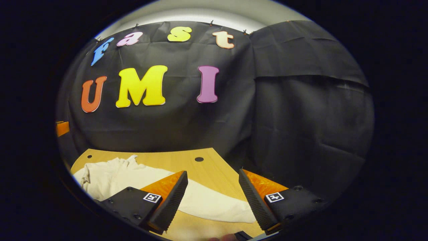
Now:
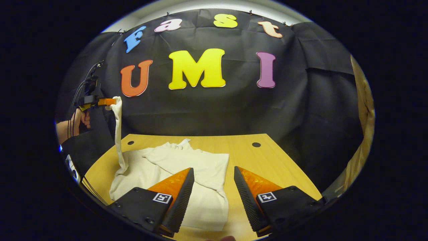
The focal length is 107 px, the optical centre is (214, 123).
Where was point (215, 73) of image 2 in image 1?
[155, 91]
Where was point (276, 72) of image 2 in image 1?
[220, 85]
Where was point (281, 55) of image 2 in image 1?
[226, 67]
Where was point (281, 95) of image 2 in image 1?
[225, 108]
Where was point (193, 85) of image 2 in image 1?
[136, 103]
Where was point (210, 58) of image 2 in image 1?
[153, 75]
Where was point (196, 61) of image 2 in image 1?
[140, 79]
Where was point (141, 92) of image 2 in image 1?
[95, 108]
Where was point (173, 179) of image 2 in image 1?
on the gripper
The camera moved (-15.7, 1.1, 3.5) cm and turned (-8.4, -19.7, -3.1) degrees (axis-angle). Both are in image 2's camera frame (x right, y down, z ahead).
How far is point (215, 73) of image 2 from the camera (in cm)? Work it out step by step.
In image 1: (155, 91)
Lens distortion: too large to triangulate
Depth by eye ~ 61.9 cm
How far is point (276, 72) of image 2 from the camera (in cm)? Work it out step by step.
In image 1: (220, 85)
Lens distortion: too large to triangulate
Depth by eye ~ 62.8 cm
